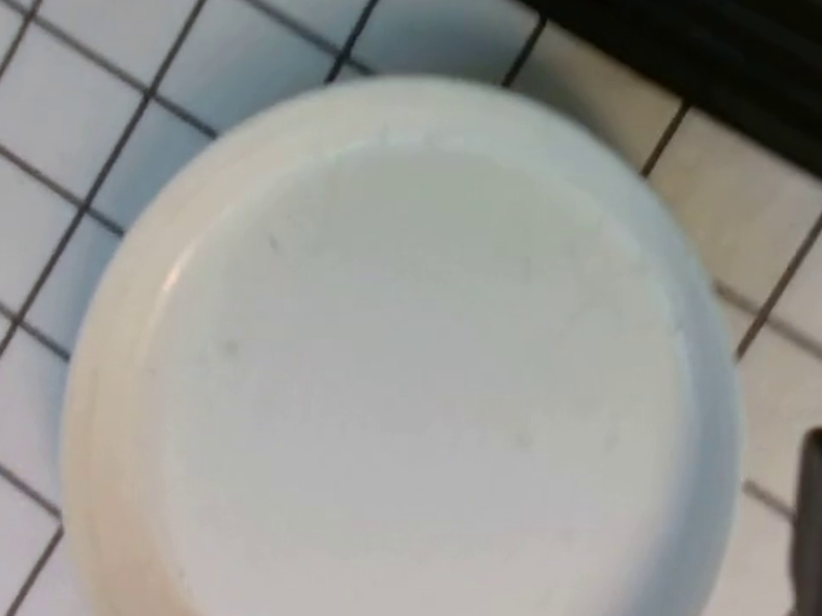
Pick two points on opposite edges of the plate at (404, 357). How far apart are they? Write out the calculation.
Physical size ≈ 19.8 cm
Edges: (75, 346), (727, 346)
Size in pixels = 727 − 75 = 652 px
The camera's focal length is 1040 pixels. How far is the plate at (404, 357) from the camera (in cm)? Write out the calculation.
Distance = focal length × physical size ÷ size in pixels = 1040 × 19.8 ÷ 652 = 31.6 cm
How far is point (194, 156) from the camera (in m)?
0.34
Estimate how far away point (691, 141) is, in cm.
31.6
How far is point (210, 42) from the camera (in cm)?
34.6
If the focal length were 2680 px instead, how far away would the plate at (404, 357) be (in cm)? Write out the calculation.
Distance = focal length × physical size ÷ size in pixels = 2680 × 19.8 ÷ 652 = 81.4 cm
